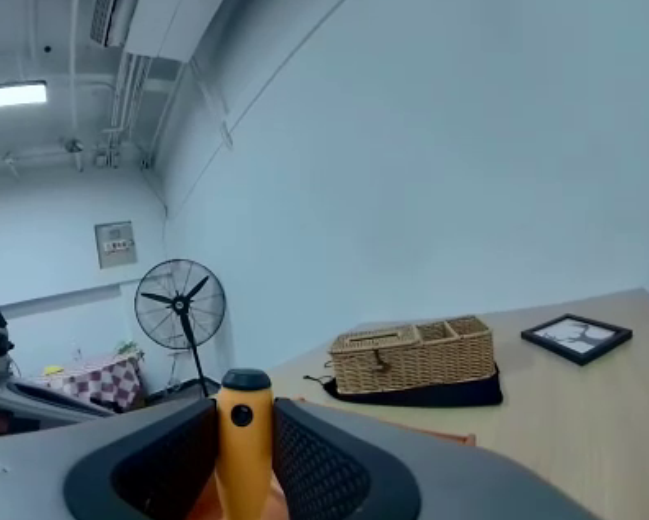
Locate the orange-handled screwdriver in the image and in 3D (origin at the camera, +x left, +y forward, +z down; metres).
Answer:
(241, 468), at (0.031, 0.084, 0.094)

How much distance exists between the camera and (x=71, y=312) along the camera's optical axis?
1686 millimetres

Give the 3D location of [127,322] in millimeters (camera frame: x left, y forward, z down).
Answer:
(2195, 2134, 698)

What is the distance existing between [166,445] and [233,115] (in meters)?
1.901

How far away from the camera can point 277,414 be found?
9.4 centimetres

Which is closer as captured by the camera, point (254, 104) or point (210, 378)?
point (254, 104)

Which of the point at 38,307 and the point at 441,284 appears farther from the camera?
the point at 38,307

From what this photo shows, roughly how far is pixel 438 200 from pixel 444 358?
0.583 m

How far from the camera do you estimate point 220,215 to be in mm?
1797

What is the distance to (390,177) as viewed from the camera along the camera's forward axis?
0.941 m

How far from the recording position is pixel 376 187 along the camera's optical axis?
98.7cm

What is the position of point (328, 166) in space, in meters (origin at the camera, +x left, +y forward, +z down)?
(-0.029, 1.110, -0.419)

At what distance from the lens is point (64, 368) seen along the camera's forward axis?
1002 mm

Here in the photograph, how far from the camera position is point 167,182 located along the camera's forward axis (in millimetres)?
2510

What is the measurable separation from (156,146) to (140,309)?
211.1 cm

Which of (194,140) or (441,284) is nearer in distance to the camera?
(441,284)

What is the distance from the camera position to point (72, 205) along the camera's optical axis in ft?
6.135

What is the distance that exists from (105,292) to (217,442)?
3.068 m
